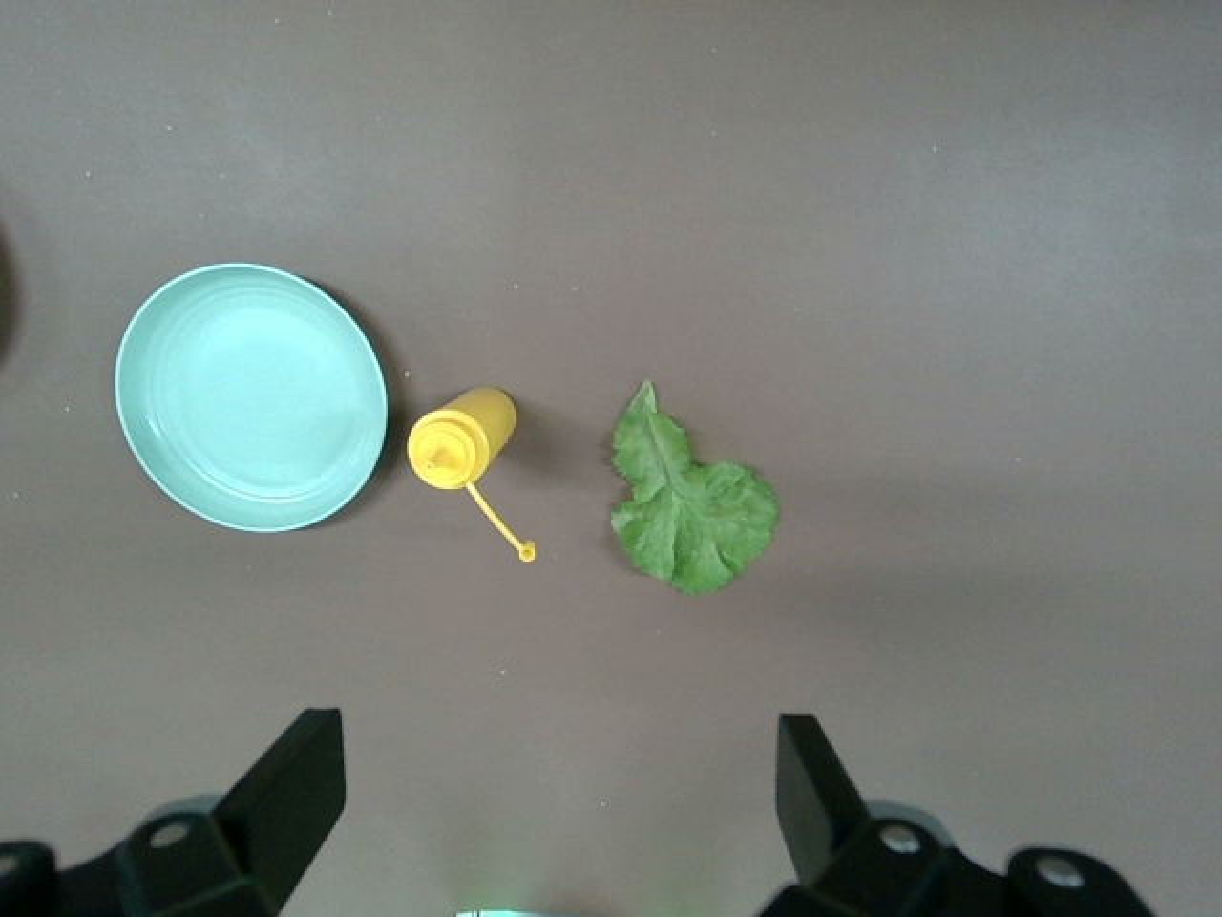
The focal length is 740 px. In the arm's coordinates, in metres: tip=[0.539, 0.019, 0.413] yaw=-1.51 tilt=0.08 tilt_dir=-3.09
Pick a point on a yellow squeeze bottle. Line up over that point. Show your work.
Yellow squeeze bottle: at (455, 440)
Going straight down, the gripper lands at: (596, 435)
Gap right in the picture ~ -0.077 m
Gap up in the picture ~ 0.024 m
Picture right, in the arm's axes = (cos(yaw), sin(yaw)) = (cos(-1.51), sin(-1.51)) = (0.061, -0.998)
Picture up, in the arm's axes = (-sin(yaw), cos(yaw)) = (0.998, 0.061)
Move = gap right * picture right + gap up * picture up = -0.077 * (0.061, -0.998) + 0.024 * (0.998, 0.061) = (0.019, 0.078) m
Goal = tip + move = (0.539, 0.019) + (0.019, 0.078) = (0.558, 0.097) m
Distance to move = sqrt(0.019**2 + 0.078**2) = 0.080 m
Lined up before moving (within 0.02 m)? 0.080 >= 0.02, so no
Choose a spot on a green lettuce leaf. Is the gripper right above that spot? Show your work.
Green lettuce leaf: at (694, 524)
Going straight down, the gripper lands at: (596, 435)
Gap right in the picture ~ 0.074 m
Gap up in the picture ~ -0.070 m
Picture right, in the arm's axes = (cos(yaw), sin(yaw)) = (cos(-1.51), sin(-1.51)) = (0.061, -0.998)
Picture up, in the arm's axes = (-sin(yaw), cos(yaw)) = (0.998, 0.061)
Move = gap right * picture right + gap up * picture up = 0.074 * (0.061, -0.998) + (-0.070) * (0.998, 0.061) = (-0.065, -0.078) m
Goal = tip + move = (0.539, 0.019) + (-0.065, -0.078) = (0.474, -0.059) m
Distance to move = sqrt((-0.065)**2 + (-0.078)**2) = 0.102 m
Lined up (within 0.02 m)? 0.102 >= 0.02, so no
